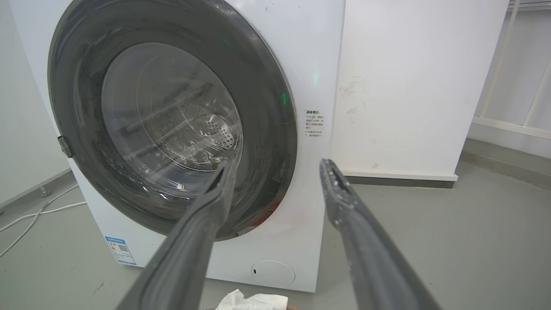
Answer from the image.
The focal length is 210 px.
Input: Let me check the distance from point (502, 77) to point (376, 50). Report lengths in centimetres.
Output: 71.8 centimetres.
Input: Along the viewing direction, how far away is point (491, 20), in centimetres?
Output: 67.2 centimetres.
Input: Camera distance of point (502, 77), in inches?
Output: 37.0 inches.
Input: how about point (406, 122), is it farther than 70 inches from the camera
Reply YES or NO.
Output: NO.
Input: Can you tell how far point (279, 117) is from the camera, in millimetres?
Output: 313 millimetres.
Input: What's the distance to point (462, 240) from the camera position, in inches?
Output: 28.2 inches.
